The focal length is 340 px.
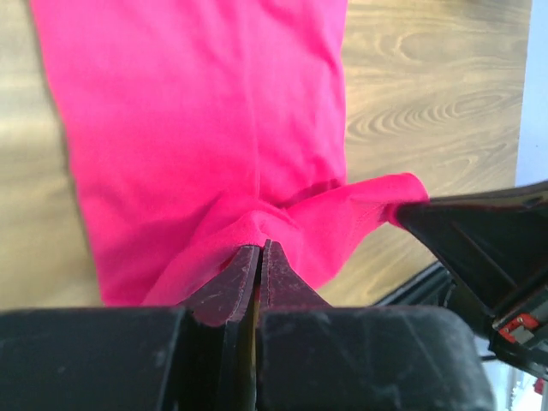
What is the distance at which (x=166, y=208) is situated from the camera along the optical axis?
19.3cm

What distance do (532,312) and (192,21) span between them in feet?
0.756

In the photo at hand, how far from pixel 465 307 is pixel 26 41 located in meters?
0.492

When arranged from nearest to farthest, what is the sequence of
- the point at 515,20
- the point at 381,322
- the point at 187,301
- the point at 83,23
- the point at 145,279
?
1. the point at 381,322
2. the point at 187,301
3. the point at 83,23
4. the point at 145,279
5. the point at 515,20

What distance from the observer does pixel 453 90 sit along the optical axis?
39.8 cm

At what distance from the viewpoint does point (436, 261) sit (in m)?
0.438

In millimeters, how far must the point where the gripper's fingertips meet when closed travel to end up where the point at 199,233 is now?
61

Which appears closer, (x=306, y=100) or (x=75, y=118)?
(x=75, y=118)

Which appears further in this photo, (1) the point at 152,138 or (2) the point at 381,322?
(1) the point at 152,138

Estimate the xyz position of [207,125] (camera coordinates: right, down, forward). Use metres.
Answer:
(-0.041, -0.051, 0.201)

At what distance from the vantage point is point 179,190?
0.197 m

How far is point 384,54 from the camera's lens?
30.6 cm

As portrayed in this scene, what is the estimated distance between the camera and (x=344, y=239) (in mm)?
228

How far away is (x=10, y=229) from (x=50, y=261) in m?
0.023

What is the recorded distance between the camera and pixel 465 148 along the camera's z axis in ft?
1.453

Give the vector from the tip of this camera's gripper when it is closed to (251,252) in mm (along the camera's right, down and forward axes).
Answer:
(-3, -1, -26)

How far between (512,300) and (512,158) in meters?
0.500

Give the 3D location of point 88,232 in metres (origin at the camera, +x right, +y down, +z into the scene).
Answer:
(-0.097, 0.011, 0.173)

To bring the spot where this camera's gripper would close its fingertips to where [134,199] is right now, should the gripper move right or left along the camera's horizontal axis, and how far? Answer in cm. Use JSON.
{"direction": "left", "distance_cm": 7.1}

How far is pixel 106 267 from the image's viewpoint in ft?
0.588

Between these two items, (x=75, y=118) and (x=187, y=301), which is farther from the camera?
(x=75, y=118)

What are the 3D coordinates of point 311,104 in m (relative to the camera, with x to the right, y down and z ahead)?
(0.026, -0.079, 0.249)

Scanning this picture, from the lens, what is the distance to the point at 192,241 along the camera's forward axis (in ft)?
0.648

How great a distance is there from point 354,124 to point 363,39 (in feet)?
0.235

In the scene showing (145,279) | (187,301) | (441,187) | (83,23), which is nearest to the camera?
(187,301)

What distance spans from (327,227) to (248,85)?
0.106m

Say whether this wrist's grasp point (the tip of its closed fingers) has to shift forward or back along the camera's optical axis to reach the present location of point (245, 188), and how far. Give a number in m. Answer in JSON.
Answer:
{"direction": "forward", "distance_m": 0.070}
